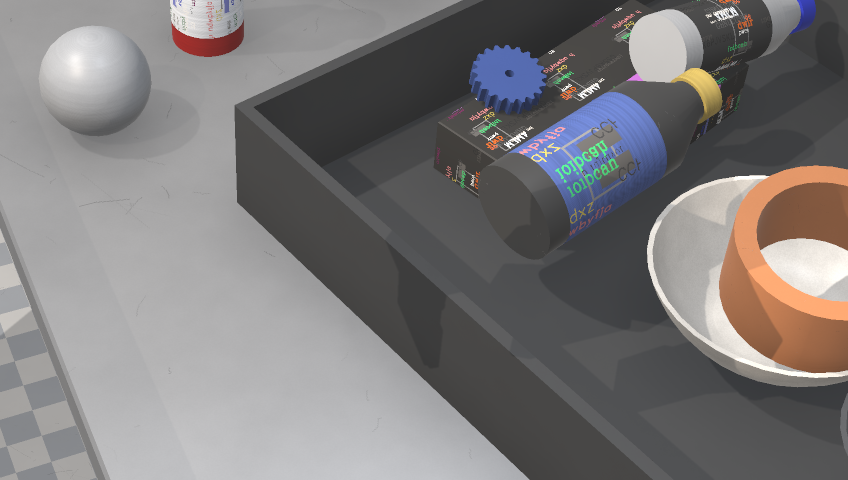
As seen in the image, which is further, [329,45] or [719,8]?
[329,45]

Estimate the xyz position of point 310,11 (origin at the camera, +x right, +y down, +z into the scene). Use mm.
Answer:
(-78, -156, 1063)

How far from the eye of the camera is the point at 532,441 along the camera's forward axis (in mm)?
775

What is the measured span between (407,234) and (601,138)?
138 mm

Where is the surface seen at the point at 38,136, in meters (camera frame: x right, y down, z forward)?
(-0.237, -0.064, 0.955)

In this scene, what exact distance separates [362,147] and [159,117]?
130 millimetres

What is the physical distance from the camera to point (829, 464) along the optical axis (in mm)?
809

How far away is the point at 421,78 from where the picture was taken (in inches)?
37.90

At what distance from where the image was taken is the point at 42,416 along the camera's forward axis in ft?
6.26

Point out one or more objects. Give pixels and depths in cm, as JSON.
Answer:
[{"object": "gear", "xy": [507, 79], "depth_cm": 93.5}, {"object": "bottle", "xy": [713, 35], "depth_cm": 92.6}]

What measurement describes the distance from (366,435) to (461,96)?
281 millimetres

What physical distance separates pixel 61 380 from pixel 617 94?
343mm

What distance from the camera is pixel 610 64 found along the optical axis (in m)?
0.98

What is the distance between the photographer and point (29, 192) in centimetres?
92.0

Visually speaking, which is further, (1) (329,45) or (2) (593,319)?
(1) (329,45)

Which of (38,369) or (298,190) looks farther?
(38,369)

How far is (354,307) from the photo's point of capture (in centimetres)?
86.4

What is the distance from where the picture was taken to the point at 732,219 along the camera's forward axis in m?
0.90
